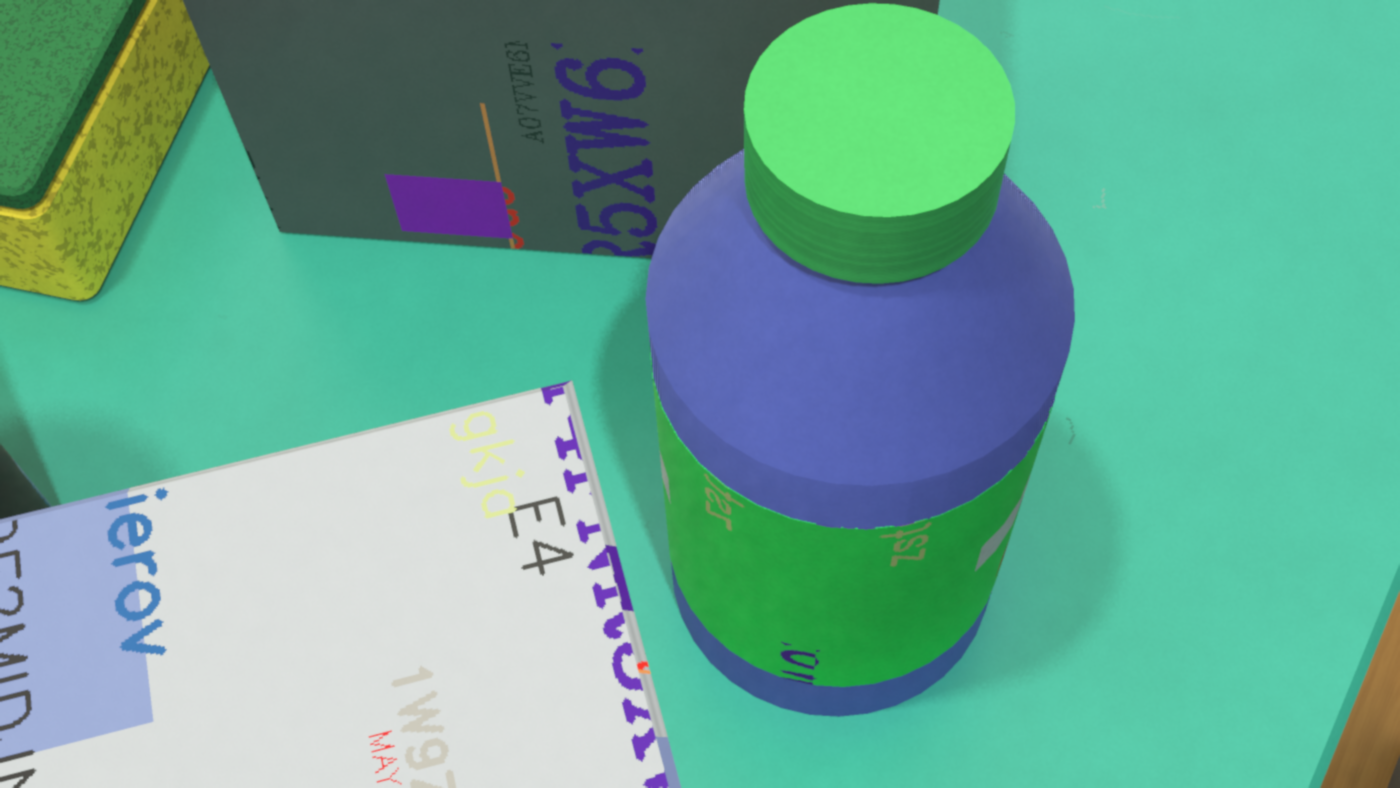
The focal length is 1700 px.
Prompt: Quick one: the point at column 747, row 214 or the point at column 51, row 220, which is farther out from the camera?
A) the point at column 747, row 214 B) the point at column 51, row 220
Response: B)

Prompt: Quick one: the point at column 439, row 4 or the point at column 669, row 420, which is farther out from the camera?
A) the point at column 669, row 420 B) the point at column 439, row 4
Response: B)

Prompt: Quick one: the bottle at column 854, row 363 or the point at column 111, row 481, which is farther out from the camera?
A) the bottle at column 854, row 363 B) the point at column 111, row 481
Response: B)

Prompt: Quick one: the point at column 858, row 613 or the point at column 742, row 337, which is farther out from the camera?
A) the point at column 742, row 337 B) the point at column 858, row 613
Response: B)

